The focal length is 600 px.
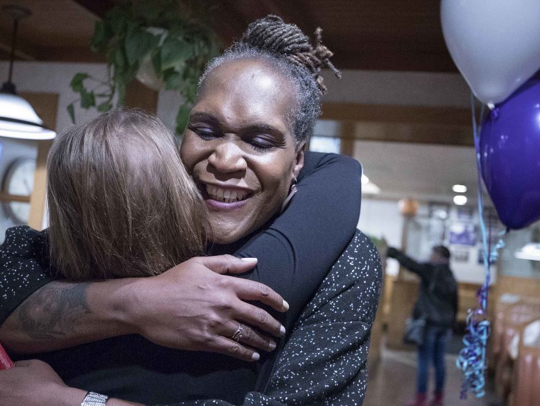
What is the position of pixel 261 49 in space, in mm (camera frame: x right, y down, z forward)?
(-14, -245, 970)

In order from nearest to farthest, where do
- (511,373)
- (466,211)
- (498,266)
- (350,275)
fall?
(350,275)
(511,373)
(498,266)
(466,211)

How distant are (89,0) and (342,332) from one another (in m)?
2.34

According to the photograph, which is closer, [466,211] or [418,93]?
[418,93]

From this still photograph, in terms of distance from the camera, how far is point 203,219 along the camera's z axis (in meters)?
0.85

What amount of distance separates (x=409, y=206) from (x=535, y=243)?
3.22 metres

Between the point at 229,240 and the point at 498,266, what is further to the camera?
the point at 498,266

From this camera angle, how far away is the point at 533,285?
9.40 m

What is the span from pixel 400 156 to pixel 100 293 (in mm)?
7928

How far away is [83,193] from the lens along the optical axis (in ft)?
2.57

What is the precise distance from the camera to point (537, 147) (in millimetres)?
2058

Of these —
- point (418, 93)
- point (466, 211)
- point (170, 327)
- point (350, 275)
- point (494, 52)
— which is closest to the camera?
point (170, 327)

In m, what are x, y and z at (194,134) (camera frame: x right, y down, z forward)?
(-0.11, -0.10, 0.91)

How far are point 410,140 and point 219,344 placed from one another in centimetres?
323

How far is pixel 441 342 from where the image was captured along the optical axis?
576 cm

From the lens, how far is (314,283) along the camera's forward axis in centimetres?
86

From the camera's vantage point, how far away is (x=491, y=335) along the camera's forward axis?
285 inches

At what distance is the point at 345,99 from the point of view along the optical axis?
342 centimetres

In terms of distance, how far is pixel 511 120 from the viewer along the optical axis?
2.17 m

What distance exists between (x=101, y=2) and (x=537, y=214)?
210 centimetres

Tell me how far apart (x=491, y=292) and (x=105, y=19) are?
31.7 feet

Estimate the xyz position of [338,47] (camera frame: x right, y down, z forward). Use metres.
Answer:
(0.37, -0.85, 3.31)
